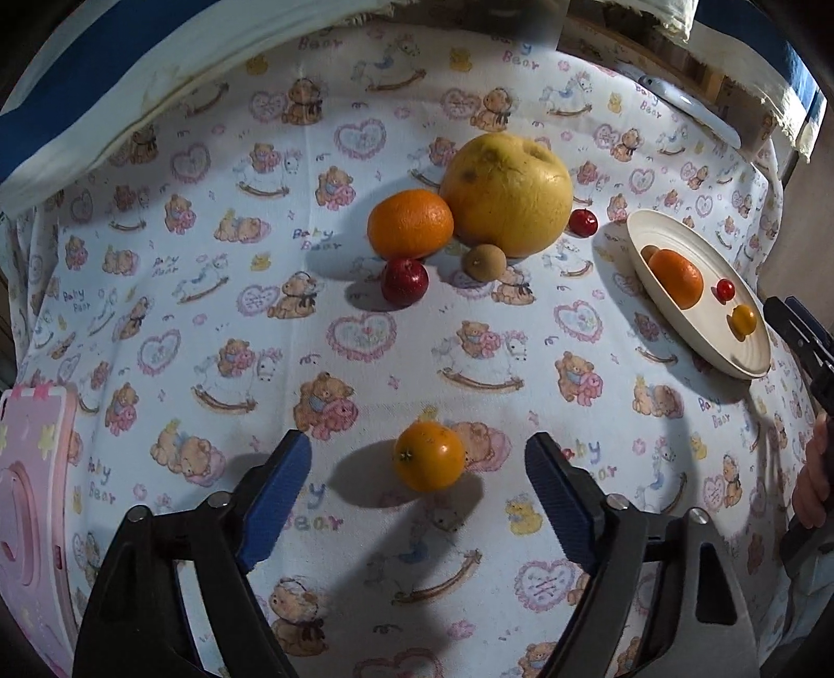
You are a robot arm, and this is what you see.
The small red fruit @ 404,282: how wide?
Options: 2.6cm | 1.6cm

2.6cm

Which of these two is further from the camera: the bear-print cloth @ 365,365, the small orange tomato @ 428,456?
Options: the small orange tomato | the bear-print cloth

the bear-print cloth

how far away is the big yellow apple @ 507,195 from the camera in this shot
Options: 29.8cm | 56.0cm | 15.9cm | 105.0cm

15.9cm

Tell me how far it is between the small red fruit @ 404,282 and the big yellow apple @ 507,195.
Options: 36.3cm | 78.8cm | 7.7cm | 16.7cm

7.7cm

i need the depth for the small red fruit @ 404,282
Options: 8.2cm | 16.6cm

16.6cm

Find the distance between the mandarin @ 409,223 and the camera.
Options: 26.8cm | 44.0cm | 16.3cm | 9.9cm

16.3cm

